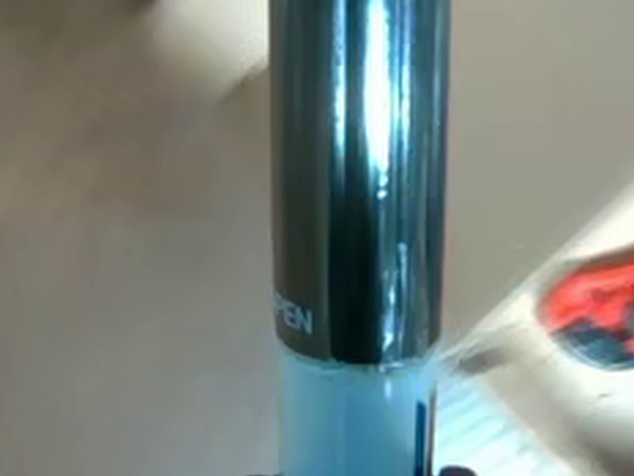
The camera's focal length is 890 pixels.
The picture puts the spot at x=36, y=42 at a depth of 296 mm.
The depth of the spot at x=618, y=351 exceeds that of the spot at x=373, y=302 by 225 mm.
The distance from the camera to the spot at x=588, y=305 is 296 mm.
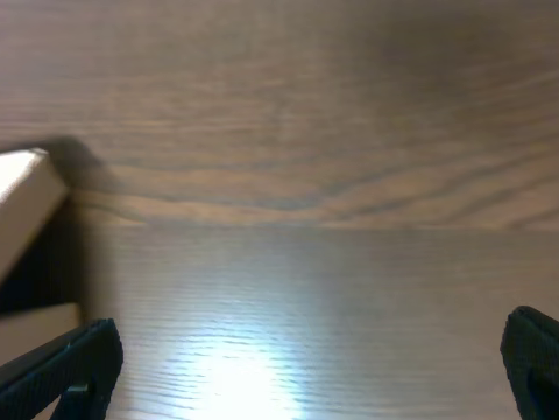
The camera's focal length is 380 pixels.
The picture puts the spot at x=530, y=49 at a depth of 265 mm.
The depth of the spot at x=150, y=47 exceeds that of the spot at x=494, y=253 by 58 mm.
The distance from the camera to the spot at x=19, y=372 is 73 mm.
